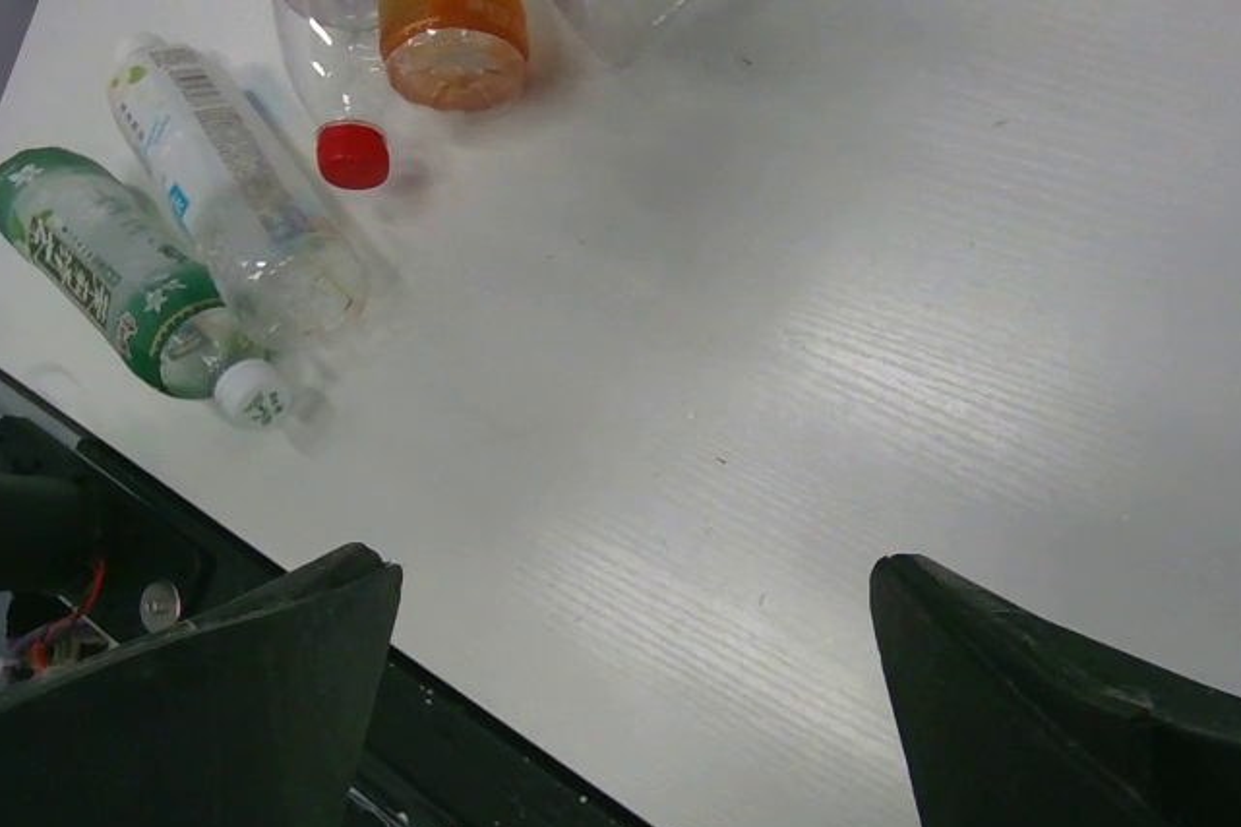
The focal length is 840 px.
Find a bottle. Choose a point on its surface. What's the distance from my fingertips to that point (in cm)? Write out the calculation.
Where the fingertips would meet: at (630, 563), depth ≈ 14.9 cm
Bottle: at (72, 221), depth ≈ 42.2 cm
Ahead = object depth − fingertip depth = 42.2 − 14.9 = 27.3 cm
Right of the fingertips ≈ -28.9 cm
Down from the fingertips ≈ -14.0 cm
Distance = √(ahead² + right² + down²) = √(27.3² + (-28.9)² + (-14.0)²) = 42.1 cm
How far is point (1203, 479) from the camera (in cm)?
27.3
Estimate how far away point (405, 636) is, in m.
0.390
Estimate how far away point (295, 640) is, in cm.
10.8
